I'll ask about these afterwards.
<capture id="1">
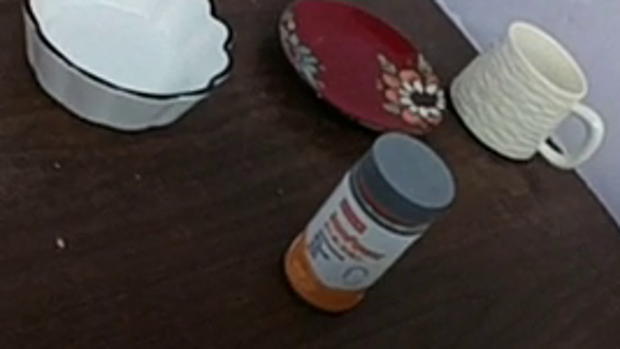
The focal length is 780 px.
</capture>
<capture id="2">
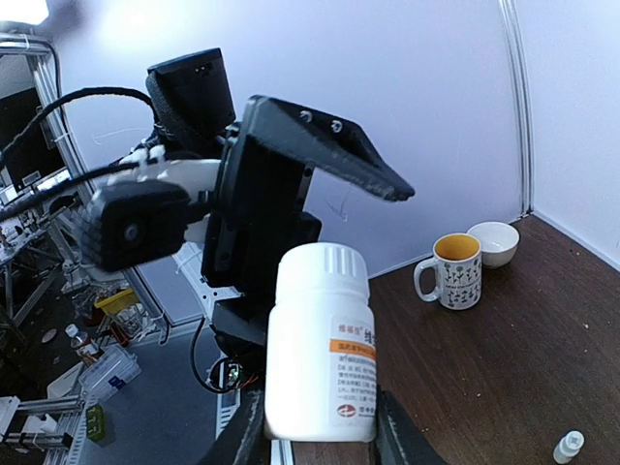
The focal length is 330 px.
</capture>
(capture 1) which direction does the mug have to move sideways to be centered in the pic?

Left.

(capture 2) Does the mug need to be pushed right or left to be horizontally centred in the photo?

Left.

